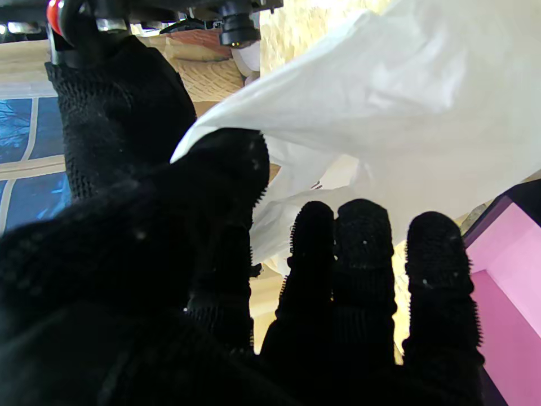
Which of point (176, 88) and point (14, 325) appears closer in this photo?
point (14, 325)

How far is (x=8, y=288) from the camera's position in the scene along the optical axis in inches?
1.64

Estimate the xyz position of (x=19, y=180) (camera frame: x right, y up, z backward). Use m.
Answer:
(-0.474, 0.042, -0.585)

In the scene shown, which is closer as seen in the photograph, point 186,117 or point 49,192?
point 186,117

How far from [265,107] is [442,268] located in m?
0.083

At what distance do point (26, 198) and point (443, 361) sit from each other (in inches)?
26.77

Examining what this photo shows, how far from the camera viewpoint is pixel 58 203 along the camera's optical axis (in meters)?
0.557

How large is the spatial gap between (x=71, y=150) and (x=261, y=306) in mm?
399

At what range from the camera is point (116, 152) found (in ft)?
0.389

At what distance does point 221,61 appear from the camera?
3.184 ft

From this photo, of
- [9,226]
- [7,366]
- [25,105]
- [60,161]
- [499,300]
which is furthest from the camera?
[25,105]

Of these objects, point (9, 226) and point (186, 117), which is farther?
point (9, 226)

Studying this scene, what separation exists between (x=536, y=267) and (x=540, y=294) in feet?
0.070

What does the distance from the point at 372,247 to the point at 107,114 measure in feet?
0.359

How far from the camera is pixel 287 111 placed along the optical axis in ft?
0.346

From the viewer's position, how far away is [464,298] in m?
0.104

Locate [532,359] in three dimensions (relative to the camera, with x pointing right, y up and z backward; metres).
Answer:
(0.191, -0.114, -0.216)

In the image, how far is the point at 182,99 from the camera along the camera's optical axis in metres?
0.135

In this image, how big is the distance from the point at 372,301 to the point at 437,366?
2.6 cm

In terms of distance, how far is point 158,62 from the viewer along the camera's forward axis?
0.132m

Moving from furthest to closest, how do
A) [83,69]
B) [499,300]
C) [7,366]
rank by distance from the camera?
[499,300]
[83,69]
[7,366]

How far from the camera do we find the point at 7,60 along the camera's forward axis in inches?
33.24

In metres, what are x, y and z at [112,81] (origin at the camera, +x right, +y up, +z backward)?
(-0.060, 0.046, -0.119)
